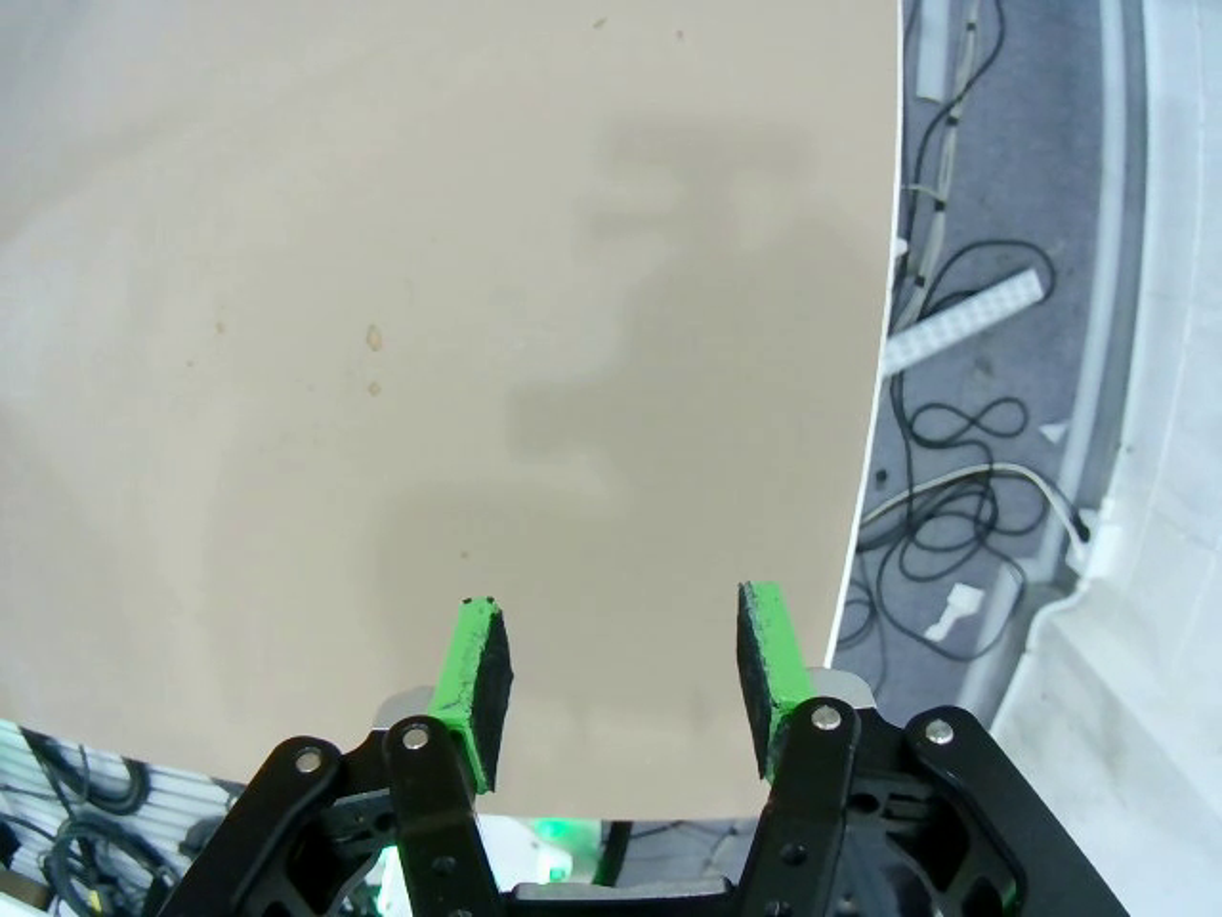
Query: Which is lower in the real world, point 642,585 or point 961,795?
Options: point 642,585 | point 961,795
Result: point 642,585
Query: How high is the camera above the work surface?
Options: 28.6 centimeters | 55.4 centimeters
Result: 28.6 centimeters
